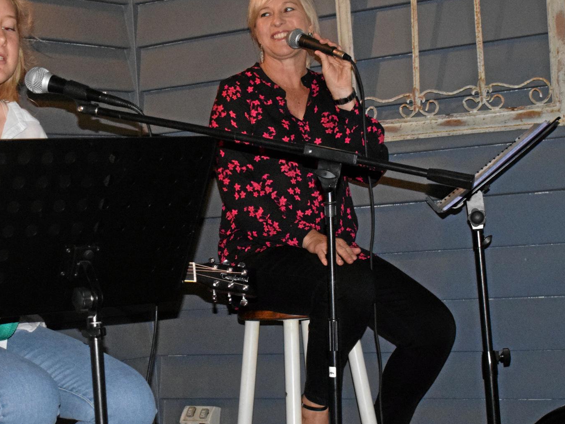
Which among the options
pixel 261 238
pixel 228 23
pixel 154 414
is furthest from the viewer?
pixel 228 23

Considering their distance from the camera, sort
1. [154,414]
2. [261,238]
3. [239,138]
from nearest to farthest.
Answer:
1. [239,138]
2. [154,414]
3. [261,238]

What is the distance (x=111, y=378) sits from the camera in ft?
6.86

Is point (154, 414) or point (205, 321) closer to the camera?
point (154, 414)

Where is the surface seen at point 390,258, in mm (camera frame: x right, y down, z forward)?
(323, 141, 2850)

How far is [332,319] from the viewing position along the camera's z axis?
196cm

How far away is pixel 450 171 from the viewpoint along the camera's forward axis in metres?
2.05

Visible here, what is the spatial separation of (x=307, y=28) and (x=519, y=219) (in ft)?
2.68

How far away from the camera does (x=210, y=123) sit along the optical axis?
9.38 feet

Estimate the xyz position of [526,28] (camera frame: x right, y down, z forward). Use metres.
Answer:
(0.68, -0.51, 2.68)

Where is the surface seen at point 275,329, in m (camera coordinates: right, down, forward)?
(-0.02, 0.37, 2.99)

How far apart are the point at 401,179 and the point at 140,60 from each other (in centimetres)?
100

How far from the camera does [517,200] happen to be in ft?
8.87

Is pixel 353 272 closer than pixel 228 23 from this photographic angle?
Yes

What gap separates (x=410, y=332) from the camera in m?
2.51

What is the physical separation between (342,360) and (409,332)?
418mm

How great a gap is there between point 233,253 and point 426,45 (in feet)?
2.75

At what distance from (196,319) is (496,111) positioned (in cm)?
118

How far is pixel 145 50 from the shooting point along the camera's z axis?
10.5ft

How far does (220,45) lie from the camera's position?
121 inches

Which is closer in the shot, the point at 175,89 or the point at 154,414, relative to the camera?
the point at 154,414

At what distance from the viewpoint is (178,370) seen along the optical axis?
124 inches

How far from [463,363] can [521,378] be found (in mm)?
166
